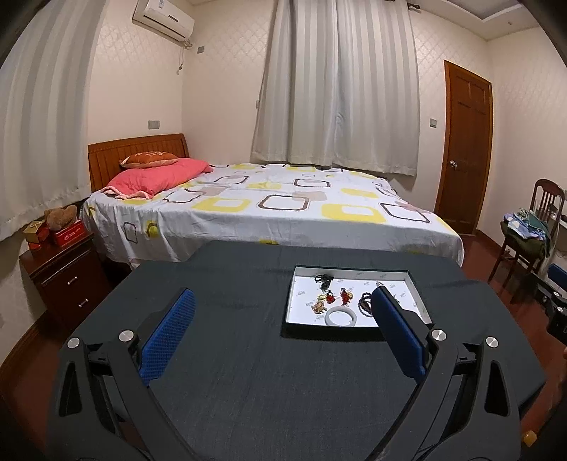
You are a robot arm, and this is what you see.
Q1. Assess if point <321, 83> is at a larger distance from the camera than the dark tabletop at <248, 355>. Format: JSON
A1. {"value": true}

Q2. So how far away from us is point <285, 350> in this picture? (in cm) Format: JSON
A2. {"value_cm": 37}

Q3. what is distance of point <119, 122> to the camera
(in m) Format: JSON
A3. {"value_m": 1.24}

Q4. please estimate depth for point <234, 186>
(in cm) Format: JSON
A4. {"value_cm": 128}

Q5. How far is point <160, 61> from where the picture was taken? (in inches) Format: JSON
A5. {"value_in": 56}

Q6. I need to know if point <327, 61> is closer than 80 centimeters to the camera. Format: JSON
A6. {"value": false}

